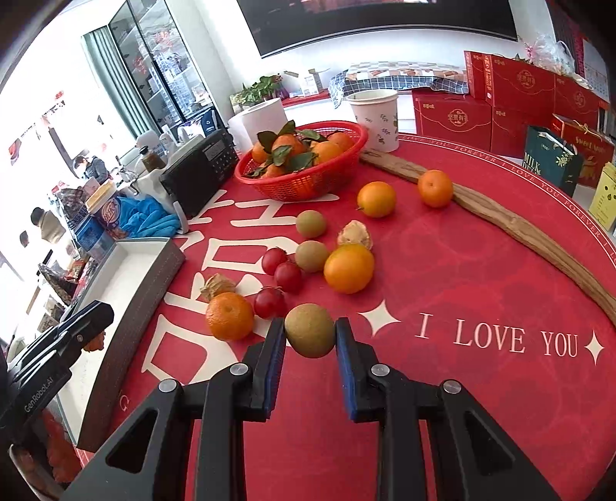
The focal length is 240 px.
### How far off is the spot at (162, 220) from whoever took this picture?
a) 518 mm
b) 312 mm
b

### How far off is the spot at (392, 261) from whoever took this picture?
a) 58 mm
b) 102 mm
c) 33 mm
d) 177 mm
d

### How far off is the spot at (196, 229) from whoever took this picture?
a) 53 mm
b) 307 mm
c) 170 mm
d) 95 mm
b

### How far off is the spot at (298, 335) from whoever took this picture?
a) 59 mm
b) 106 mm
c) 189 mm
b

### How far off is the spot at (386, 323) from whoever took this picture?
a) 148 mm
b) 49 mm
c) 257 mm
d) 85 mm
a

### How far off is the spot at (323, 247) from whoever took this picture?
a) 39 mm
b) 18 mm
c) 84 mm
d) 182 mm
d

